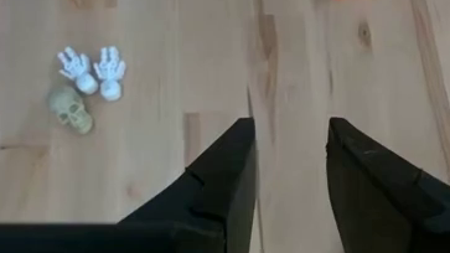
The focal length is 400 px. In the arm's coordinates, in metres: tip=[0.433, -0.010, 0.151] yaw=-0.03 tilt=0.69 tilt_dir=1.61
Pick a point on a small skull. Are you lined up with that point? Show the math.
Small skull: at (66, 102)
Where the gripper would land, going straight down: (291, 182)
Offset right in the picture: about -0.139 m
Offset up in the picture: about 0.046 m
Picture right, in the arm's axes = (cos(yaw), sin(yaw)) = (cos(-0.03), sin(-0.03)) = (1.000, -0.030)
Picture up, in the arm's axes = (-sin(yaw), cos(yaw)) = (0.030, 1.000)
Move = offset right * picture right + offset up * picture up = -0.139 * (1.000, -0.030) + 0.046 * (0.030, 1.000) = (-0.138, 0.050) m
Goal = tip + move = (0.433, -0.010) + (-0.138, 0.050) = (0.295, 0.040) m
Length of the move = sqrt((-0.138)^2 + 0.050^2) = 0.147 m
Lined up (within 0.02 m)? 0.147 >= 0.02, so no
